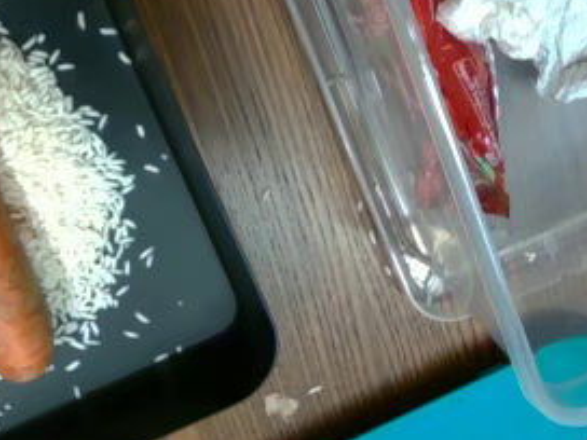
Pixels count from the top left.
Check whether the point at (x=478, y=139) lies at a greater depth than the point at (x=458, y=341). Answer yes or no.
Answer:
No
For my depth test, please say which of the point at (x=20, y=18) and the point at (x=417, y=400) is the farther object.
Answer:
The point at (x=417, y=400)
Checking: how far is the point at (x=24, y=432) from my camera right now? Roughly is fine. Write numbers in words.
Answer:
Twenty-nine centimetres
From the camera, how far is the point at (x=471, y=130)? Roughly is fine. Write numbers in words.
Answer:
Twenty-five centimetres
For this image, determine the depth of the point at (x=229, y=333). Roughly is fine. Write numbers in words.
Answer:
Thirty centimetres
